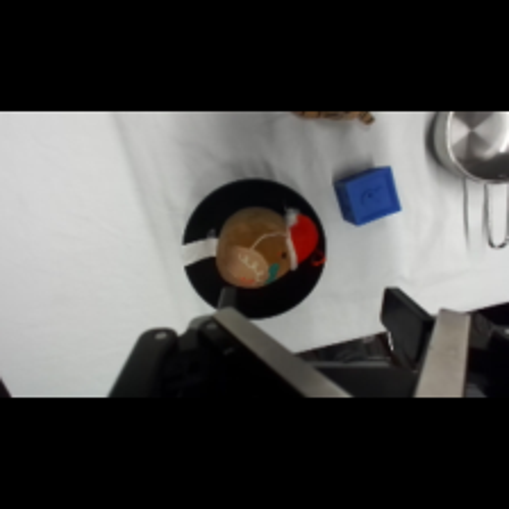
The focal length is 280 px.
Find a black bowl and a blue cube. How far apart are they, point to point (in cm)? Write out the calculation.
Black bowl: pixel (217, 210), depth ≈ 34.4 cm
Blue cube: pixel (369, 196), depth ≈ 32.7 cm
Difference in the image plane ≈ 18.4 cm
Depth difference = 34.4 − 32.7 = 1.7 cm
Distance = √(difference in the image plane² + depth difference²) = √(18.4² + 1.7²) = 18.5 cm
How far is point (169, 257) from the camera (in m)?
0.39
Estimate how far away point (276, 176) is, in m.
0.36
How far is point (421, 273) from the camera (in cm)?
40.4
